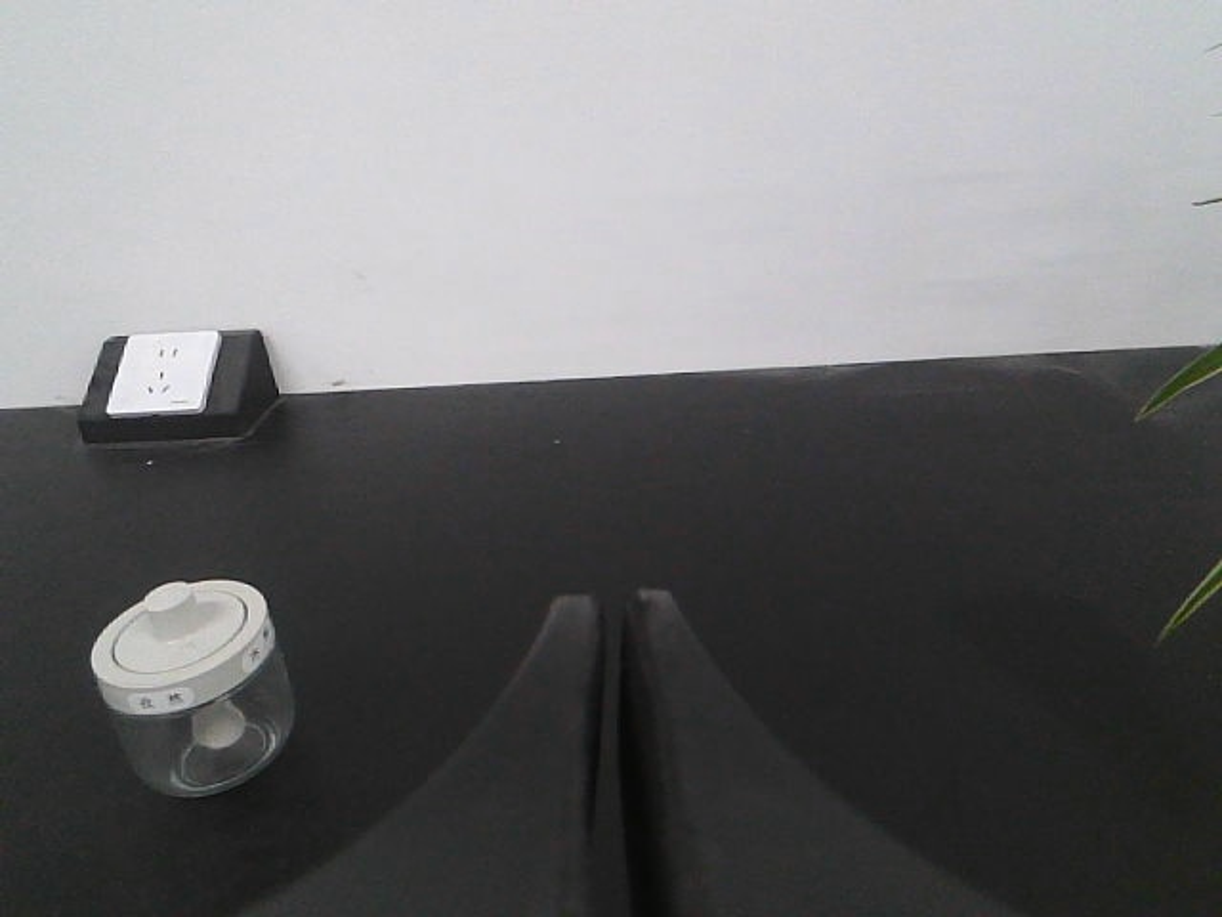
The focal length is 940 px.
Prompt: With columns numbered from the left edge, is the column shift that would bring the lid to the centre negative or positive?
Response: positive

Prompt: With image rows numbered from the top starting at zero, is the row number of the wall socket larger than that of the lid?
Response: no

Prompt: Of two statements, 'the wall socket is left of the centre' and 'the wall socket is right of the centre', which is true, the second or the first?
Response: the first

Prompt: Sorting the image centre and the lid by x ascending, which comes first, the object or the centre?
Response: the object

